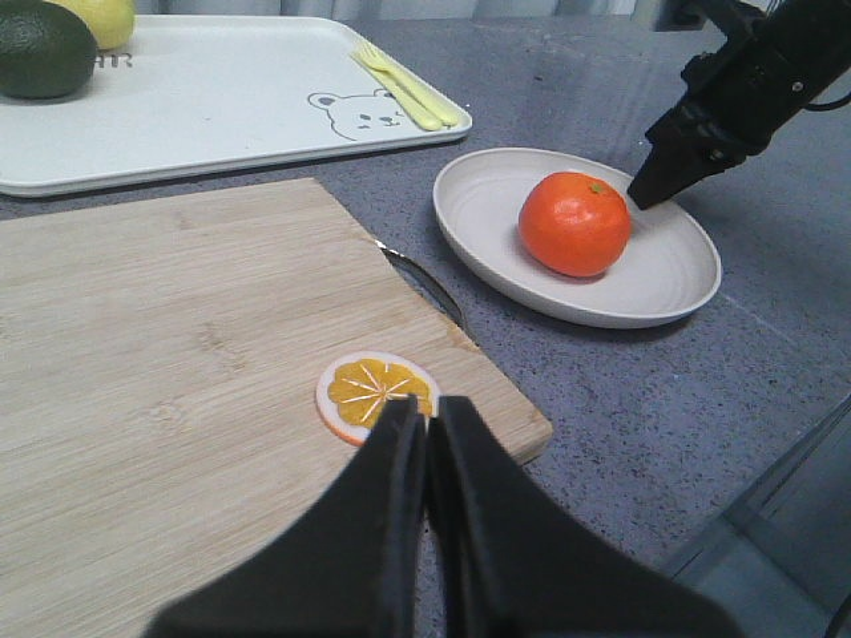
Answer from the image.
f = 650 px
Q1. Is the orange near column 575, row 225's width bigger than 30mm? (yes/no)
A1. Yes

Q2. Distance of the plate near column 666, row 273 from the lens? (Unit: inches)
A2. 18.1

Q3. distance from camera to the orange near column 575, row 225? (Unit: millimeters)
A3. 403

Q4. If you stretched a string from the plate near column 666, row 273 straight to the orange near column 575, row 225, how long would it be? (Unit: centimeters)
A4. 10.0

